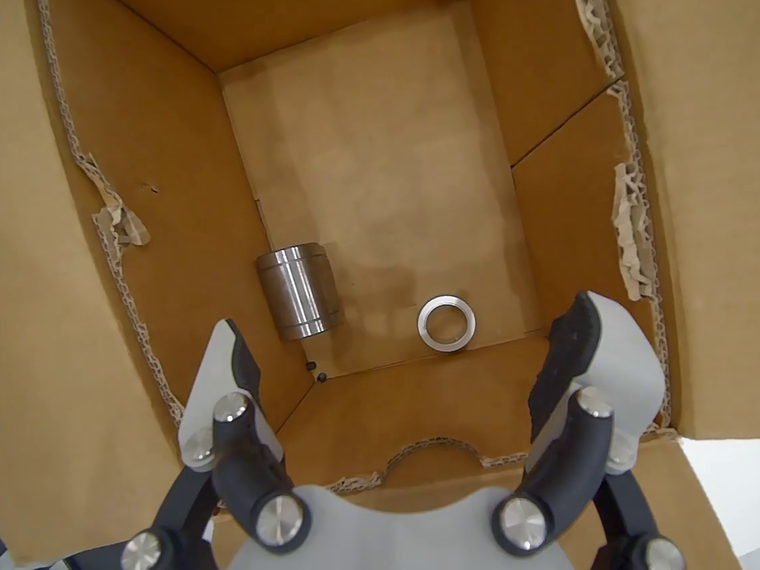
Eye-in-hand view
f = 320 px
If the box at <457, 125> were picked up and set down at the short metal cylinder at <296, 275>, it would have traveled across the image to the left.
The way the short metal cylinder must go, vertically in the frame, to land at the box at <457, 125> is up.
